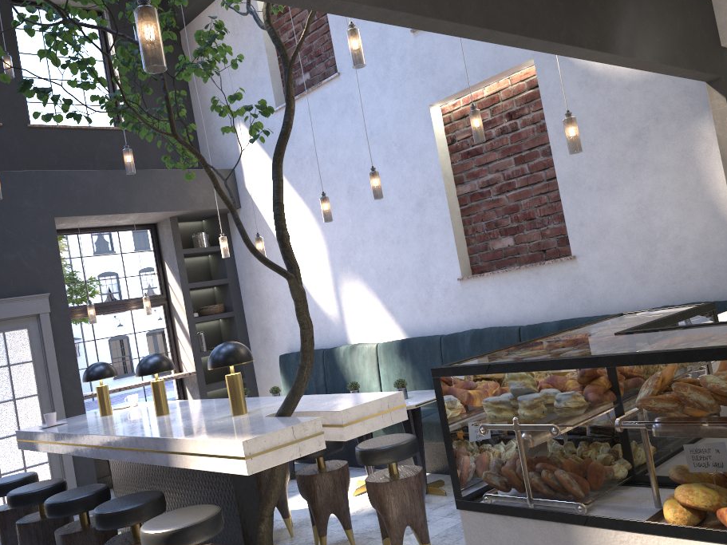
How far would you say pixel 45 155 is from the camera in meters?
8.20

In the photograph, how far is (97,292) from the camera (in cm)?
836

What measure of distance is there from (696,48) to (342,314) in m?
4.54

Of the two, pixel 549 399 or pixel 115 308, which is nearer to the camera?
pixel 549 399

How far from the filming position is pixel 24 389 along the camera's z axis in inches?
275

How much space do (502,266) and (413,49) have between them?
215 cm

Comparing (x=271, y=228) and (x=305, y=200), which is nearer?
(x=305, y=200)

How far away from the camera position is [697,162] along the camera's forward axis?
15.3 feet

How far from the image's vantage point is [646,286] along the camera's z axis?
503cm

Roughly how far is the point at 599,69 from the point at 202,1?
5.58 metres

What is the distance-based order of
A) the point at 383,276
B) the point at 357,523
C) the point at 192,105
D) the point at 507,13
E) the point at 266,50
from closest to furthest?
1. the point at 507,13
2. the point at 357,523
3. the point at 383,276
4. the point at 266,50
5. the point at 192,105

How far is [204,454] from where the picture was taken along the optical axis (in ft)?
11.0

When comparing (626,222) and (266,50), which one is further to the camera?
(266,50)

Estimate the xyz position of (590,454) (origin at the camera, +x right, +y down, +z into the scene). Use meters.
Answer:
(0.60, 0.48, 1.85)

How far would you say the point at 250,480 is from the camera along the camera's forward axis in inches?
162

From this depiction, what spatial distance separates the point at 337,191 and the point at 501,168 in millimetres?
2048

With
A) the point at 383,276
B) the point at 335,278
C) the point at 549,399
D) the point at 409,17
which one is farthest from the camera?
the point at 335,278

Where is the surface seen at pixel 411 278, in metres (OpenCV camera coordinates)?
(0.46, 0.06, 6.79)

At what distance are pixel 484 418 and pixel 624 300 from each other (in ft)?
11.3

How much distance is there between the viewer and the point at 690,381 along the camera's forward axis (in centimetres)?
163

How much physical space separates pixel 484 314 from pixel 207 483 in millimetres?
2895

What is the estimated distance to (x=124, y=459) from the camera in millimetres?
4087

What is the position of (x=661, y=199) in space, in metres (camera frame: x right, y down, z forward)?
(2.08, -0.51, 4.87)
